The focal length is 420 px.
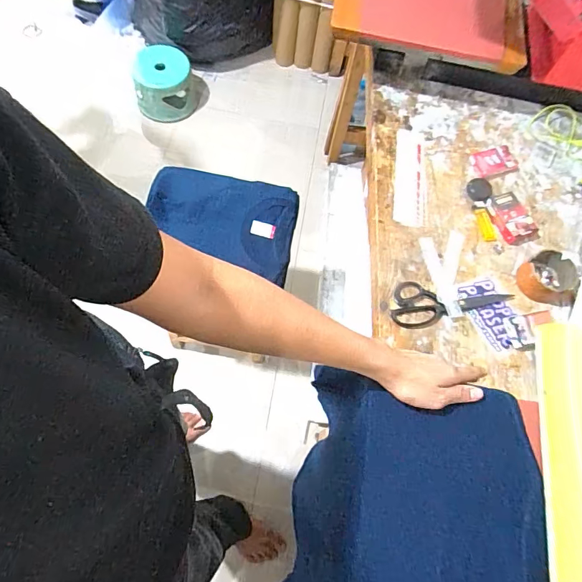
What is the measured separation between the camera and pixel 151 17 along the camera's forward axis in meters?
1.72

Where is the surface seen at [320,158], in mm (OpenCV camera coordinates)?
(120, -536, 1688)

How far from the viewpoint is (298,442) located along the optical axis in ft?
4.21

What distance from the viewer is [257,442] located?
129.1 centimetres

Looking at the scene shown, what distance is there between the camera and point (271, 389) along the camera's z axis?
1365 mm

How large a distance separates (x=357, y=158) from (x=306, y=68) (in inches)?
20.18

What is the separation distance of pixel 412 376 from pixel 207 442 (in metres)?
0.96

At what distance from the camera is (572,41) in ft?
2.54

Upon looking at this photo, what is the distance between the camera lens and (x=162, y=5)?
162.5cm

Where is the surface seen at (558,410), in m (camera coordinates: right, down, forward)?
(0.423, 0.190, 0.662)

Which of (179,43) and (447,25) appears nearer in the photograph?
(447,25)

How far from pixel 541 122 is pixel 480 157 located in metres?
0.18

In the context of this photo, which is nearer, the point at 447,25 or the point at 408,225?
the point at 408,225

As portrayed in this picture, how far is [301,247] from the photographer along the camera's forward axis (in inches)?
62.05

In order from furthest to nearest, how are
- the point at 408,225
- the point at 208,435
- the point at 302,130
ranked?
the point at 302,130 → the point at 208,435 → the point at 408,225

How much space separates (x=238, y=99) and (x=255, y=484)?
5.276 ft

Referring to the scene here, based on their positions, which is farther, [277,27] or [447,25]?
[277,27]

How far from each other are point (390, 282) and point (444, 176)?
0.863 feet

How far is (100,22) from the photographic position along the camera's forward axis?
193.2 cm

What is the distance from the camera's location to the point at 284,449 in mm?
1275

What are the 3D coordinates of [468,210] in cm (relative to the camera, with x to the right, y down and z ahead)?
(34.1, -15.5, 80.1)

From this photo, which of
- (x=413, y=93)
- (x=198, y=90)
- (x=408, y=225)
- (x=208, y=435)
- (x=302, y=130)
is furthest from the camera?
(x=198, y=90)

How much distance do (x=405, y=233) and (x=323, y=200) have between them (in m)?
0.86
